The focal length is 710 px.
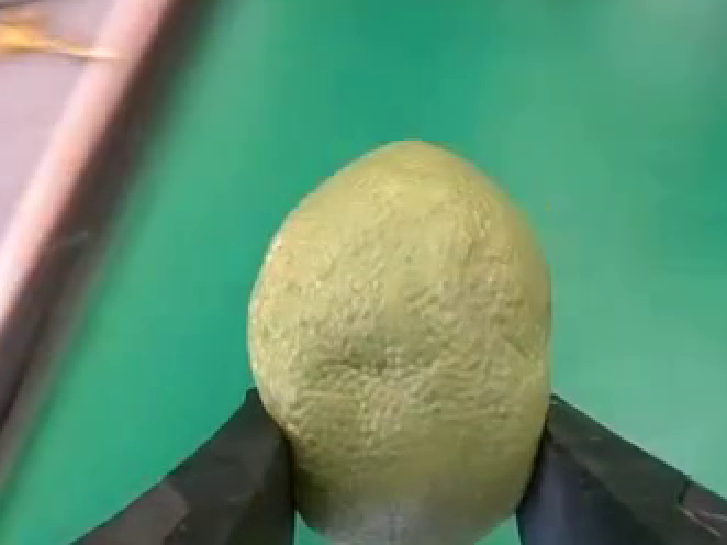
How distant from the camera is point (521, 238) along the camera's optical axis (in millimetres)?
96

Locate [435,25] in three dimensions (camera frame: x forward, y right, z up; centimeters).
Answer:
(35.7, 3.5, 12.2)

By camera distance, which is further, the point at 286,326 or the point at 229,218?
the point at 229,218

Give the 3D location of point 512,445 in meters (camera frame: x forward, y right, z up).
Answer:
(0.089, 0.019, -0.022)

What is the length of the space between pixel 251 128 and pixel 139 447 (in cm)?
15.7

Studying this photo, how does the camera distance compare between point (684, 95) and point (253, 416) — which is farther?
point (684, 95)

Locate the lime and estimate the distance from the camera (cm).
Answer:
(398, 352), 8.7 cm

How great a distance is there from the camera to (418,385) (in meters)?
0.087

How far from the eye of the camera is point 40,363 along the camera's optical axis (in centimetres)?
31.2

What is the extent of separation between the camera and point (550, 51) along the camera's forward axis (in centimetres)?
34.4

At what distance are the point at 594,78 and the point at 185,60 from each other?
0.201 m

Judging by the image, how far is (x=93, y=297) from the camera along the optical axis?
0.321m

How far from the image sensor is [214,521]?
64mm

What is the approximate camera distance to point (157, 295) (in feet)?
1.044

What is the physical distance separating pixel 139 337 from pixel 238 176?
8.7 centimetres

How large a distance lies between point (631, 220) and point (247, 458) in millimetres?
266

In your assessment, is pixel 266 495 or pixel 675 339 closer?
pixel 266 495

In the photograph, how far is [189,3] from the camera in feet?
1.248
